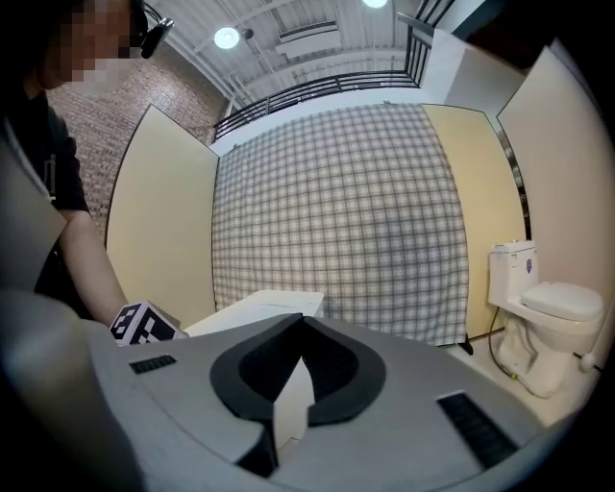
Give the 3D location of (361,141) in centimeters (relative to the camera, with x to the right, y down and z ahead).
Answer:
(36.4, -68.0, 81.9)

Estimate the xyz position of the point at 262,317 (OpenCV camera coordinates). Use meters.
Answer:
(-0.166, 0.278, 0.496)

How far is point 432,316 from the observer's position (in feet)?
2.096

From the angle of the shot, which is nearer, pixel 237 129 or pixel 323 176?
pixel 323 176

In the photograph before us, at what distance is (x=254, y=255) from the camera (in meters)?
1.010

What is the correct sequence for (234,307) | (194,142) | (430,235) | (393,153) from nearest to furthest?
(234,307)
(430,235)
(393,153)
(194,142)

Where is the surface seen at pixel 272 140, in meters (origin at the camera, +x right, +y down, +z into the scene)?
(-0.285, -0.844, 1.030)

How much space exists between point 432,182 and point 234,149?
1.653m

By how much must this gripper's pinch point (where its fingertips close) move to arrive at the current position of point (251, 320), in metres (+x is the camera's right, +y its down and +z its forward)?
(-0.196, 0.228, 0.366)

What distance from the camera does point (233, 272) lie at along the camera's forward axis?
1.079 m

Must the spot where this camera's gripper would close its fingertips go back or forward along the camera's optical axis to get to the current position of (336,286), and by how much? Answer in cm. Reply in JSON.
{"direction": "forward", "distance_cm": 71.4}

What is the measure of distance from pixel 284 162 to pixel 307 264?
743 mm

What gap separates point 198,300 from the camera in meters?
1.013

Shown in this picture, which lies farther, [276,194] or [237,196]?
[237,196]

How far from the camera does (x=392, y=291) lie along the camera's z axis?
0.730 metres

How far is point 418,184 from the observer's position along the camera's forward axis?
2.337 feet

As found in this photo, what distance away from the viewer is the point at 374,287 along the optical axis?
761 millimetres

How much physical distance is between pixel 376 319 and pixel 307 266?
516mm

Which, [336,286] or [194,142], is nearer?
[336,286]

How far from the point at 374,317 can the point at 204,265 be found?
136.6 cm

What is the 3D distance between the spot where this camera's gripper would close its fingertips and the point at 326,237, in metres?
0.763

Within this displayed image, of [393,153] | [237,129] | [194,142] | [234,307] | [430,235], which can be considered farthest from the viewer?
[237,129]

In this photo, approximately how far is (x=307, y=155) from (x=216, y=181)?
961 millimetres

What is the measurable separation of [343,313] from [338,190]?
2.440 ft

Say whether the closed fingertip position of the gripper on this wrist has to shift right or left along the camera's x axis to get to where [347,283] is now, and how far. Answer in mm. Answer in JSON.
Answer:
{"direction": "right", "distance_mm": 239}

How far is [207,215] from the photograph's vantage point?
1.169 meters

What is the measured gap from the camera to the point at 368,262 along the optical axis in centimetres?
78.0
